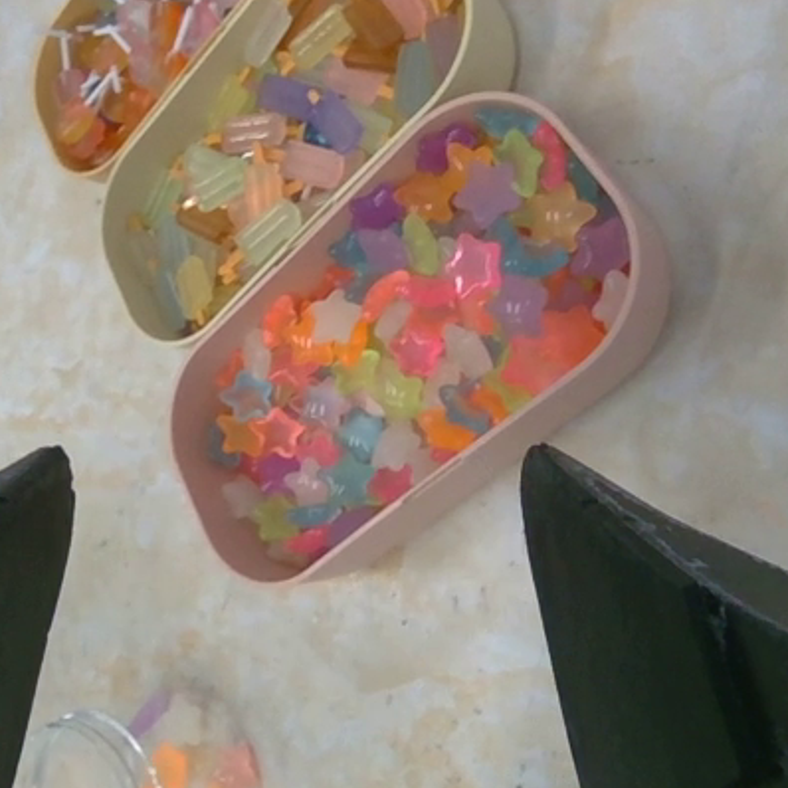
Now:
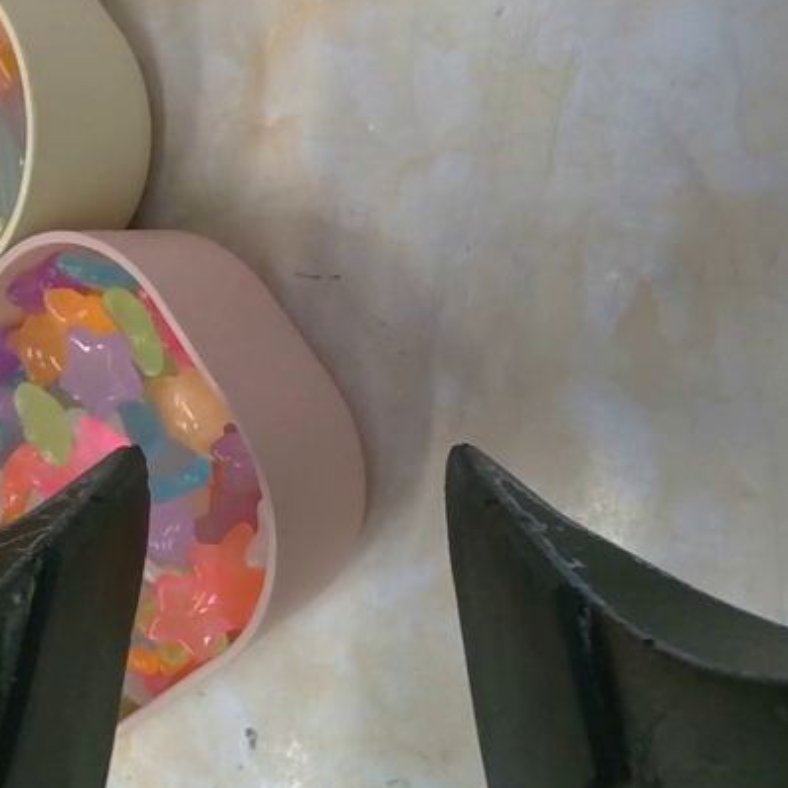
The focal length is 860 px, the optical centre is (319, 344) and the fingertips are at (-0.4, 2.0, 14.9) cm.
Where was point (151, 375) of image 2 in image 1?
[526, 196]
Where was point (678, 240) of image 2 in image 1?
out of view
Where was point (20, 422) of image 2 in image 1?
[397, 251]
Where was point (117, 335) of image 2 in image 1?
[504, 169]
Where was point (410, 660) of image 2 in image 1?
[685, 443]
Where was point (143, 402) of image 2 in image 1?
[513, 217]
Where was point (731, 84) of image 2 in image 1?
out of view
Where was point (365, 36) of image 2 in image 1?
[689, 4]
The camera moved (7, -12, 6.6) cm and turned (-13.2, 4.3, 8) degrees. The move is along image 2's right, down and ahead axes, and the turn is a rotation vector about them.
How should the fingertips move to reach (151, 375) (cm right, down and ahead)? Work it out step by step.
In image 1: (526, 196)
Lens distortion: small
Corrected for the turn = (526, 196) rotated by (13.2, -4.3, -8) degrees = (433, -41)
Parallax in y = -41 − 375 = -416 px
Pixels from centre = -41 − 344 = -385 px
Depth = (focal length × move down − pixels from centre × move ahead) ÷ parallax = (860 × (-12) − (-385) × 6.6) ÷ (-416) = (-10320 − (-2541)) ÷ (-416) = -7779 ÷ (-416) = 18.7 cm
Right of the camera = (x − centre x) × depth ÷ focal length = (151 − 319) × 18.7 ÷ 860 = -3.7 cm
Down from the camera = (y − centre y) × depth ÷ focal length = (375 − 344) × 18.7 ÷ 860 = 0.7 cm
Offset = (right, down, depth) − fingertips = (-3.7, 0.7, 18.7) − (-0.4, 2.0, 14.9) = (-3.3, -1.3, 3.8) cm
Between the fingers? no
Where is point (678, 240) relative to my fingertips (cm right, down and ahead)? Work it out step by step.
In image 1: out of view, so can't triangulate
Estimated depth ≈ 15.5 cm
Right of the camera = (x − centre x) × depth ÷ focal length = (678 − 319) × 15.5 ÷ 860 = 6.5 cm
Down from the camera = (y − centre y) × depth ÷ focal length = (240 − 344) × 15.5 ÷ 860 = -1.9 cm
Offset = (right, down, depth) − fingertips = (6.5, -1.9, 15.5) − (-0.4, 2.0, 14.9) = (6.9, -3.9, 0.6) cm
Between the fingers? no
